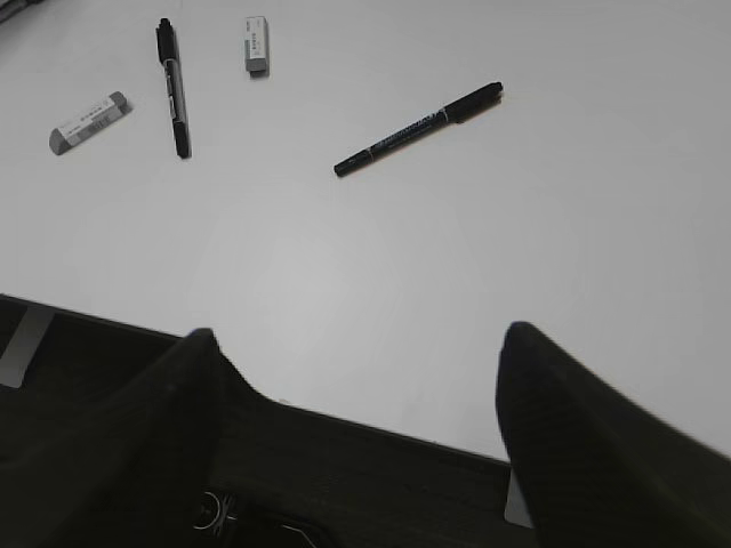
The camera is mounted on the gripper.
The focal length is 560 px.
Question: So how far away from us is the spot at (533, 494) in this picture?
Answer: Approximately 10.3 cm

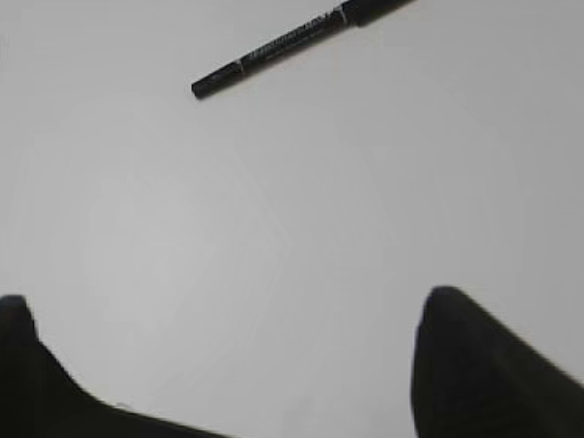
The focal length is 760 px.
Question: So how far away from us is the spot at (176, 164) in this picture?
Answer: Approximately 37.4 cm

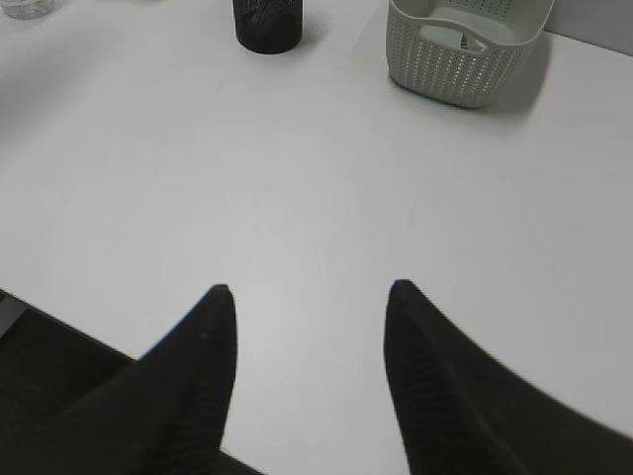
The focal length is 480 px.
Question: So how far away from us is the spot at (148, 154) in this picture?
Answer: Approximately 46.0 cm

